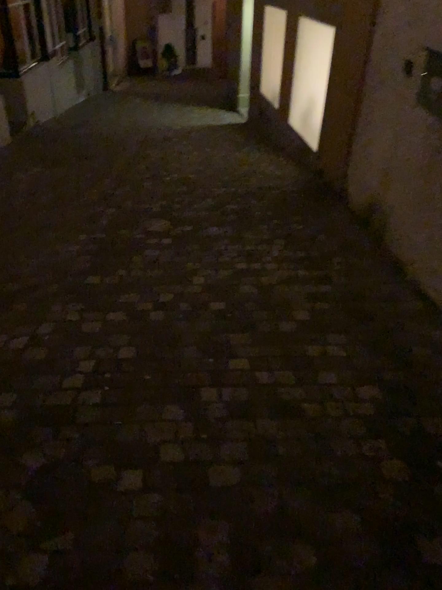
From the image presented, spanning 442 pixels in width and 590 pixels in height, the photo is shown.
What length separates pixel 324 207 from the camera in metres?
4.07

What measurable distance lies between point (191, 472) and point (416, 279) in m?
1.84

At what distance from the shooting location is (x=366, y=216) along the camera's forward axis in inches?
138

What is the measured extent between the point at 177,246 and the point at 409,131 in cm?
157

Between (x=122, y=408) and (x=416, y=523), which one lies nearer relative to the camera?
(x=416, y=523)

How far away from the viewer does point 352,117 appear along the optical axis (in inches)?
170

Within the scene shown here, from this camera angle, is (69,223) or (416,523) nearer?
(416,523)

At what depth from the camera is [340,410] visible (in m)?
1.84

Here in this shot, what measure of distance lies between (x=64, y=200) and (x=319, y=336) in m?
2.60

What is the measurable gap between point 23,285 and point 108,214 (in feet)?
4.07

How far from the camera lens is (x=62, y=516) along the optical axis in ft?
4.60

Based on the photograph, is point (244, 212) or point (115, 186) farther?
point (115, 186)

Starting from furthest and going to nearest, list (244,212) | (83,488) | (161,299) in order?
1. (244,212)
2. (161,299)
3. (83,488)

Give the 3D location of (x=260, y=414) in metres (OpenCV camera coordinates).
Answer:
(0.15, 0.47, 1.81)

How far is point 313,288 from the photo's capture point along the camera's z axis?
8.98 feet

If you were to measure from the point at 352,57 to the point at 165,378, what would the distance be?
3.42 m

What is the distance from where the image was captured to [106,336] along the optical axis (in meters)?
2.26

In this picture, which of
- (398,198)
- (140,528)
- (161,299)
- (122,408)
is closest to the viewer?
(140,528)

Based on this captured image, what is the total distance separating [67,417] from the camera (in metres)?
1.78

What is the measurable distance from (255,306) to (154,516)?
1310 millimetres

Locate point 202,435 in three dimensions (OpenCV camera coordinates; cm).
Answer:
(-6, 51, 171)

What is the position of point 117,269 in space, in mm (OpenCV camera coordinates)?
(-606, -112, 2887)

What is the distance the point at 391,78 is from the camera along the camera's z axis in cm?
321
